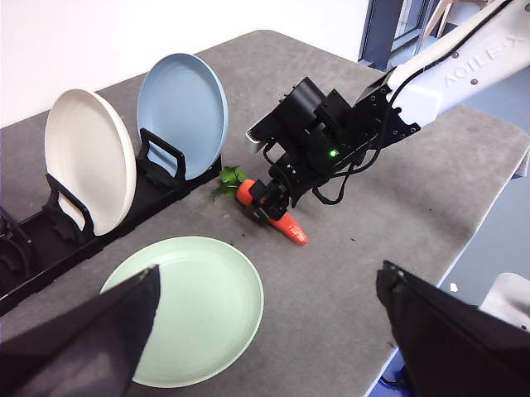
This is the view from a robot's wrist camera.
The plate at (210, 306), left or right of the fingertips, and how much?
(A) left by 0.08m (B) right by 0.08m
A
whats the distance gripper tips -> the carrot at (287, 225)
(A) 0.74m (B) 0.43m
B
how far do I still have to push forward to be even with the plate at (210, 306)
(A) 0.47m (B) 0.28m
B
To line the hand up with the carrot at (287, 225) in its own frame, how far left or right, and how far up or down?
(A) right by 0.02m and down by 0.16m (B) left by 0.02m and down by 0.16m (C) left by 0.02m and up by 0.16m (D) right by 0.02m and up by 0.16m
A
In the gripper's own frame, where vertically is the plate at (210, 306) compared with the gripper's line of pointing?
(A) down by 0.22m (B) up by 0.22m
A
